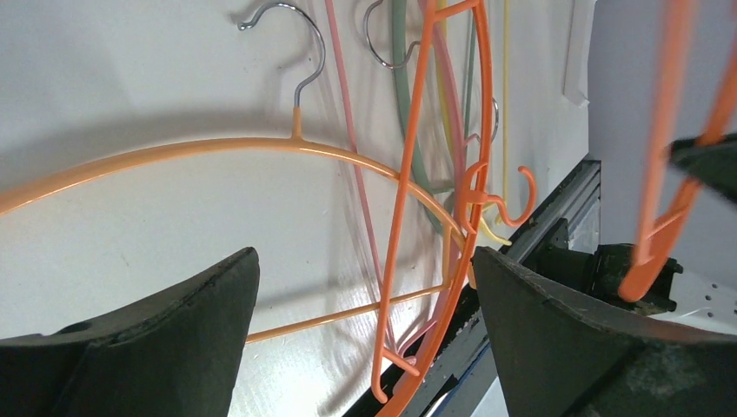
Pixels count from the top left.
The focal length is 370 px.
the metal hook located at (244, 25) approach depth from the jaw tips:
127 millimetres
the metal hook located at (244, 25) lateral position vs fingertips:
Left: 67 millimetres
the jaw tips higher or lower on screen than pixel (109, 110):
Lower
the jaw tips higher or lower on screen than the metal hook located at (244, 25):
Lower
